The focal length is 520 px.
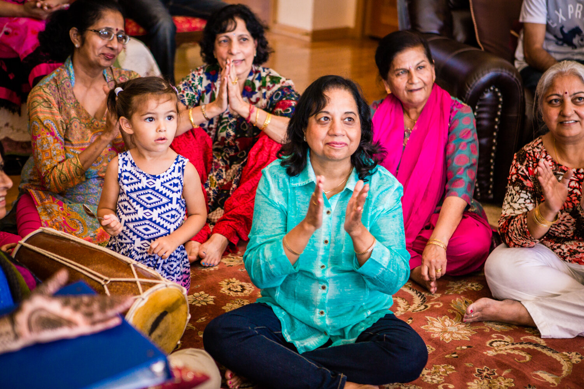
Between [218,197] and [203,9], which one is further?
[203,9]

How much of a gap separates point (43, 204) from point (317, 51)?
185 inches

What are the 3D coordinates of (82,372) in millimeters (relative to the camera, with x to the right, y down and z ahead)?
(-345, 293, 860)

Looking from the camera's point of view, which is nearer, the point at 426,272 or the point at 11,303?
the point at 11,303

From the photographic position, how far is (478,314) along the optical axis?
1.93 m

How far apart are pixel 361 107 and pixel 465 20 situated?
204 cm

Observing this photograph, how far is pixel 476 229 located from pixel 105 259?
5.05 feet

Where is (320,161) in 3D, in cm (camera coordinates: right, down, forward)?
(9, -10, 161)

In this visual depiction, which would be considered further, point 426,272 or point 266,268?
point 426,272

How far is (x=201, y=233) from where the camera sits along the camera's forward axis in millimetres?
2436

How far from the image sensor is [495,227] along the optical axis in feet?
8.90

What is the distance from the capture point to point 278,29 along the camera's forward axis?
7.32 m

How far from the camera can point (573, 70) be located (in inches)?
75.0

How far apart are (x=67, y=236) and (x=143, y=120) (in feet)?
1.54

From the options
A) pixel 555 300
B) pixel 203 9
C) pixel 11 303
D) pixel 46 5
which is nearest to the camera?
pixel 11 303

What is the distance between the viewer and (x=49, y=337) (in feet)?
3.04

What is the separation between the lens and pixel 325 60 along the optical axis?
5.98 m

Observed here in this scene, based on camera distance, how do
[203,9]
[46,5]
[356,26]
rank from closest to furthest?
[46,5], [203,9], [356,26]

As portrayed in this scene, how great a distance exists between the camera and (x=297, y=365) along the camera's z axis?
1.41m

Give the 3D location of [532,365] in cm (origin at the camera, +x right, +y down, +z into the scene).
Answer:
(78, 56, 171)

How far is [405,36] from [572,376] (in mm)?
1447

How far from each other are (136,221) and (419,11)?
2247mm

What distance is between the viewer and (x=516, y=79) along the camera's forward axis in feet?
8.77
